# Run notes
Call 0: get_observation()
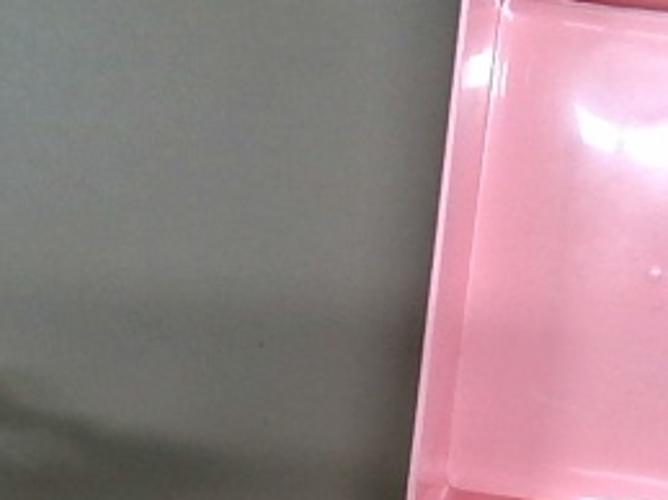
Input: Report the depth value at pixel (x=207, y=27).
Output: From the viewpoint of this photo, pixel (x=207, y=27) is 0.632 m away.
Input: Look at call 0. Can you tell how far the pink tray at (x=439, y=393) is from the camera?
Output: The scene depth at the pink tray at (x=439, y=393) is 0.565 m.
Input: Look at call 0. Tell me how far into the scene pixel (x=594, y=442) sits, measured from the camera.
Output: In camera coordinates, pixel (x=594, y=442) has a depth of 0.593 m.
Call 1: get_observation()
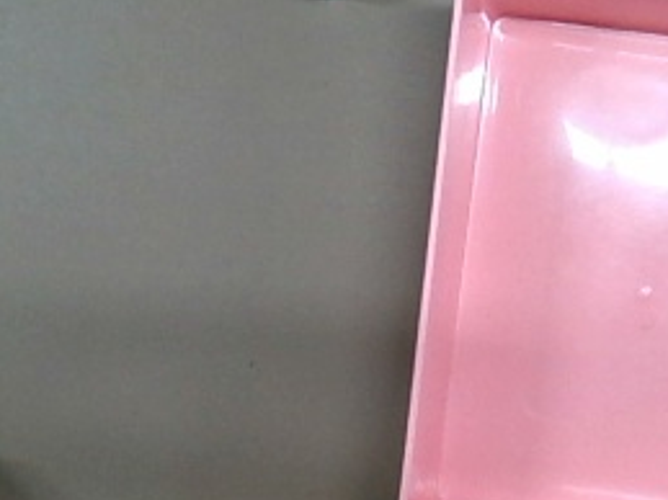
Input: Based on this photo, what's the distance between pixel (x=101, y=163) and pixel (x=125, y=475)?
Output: A straight line from pixel (x=101, y=163) to pixel (x=125, y=475) would be 0.198 m long.
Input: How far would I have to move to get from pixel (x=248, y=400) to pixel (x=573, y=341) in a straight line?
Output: The estimated distance from pixel (x=573, y=341) to pixel (x=248, y=400) is 0.208 m.
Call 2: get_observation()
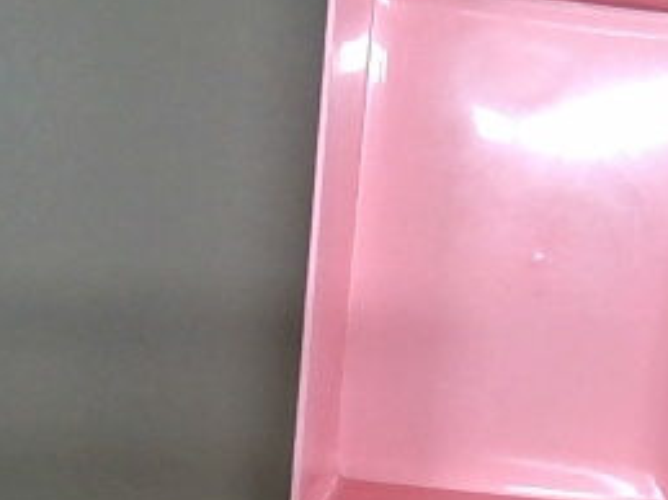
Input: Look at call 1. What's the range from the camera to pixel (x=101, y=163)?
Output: The camera is separated from pixel (x=101, y=163) by 0.653 m.
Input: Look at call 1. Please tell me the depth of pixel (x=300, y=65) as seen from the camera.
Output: Pixel (x=300, y=65) sits 0.621 m from the camera.
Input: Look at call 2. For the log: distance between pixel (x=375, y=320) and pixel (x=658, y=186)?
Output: distance from pixel (x=375, y=320) to pixel (x=658, y=186) is roughly 0.188 m
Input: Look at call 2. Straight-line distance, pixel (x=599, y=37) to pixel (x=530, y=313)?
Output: Between pixel (x=599, y=37) and pixel (x=530, y=313), the distance is 0.165 m.
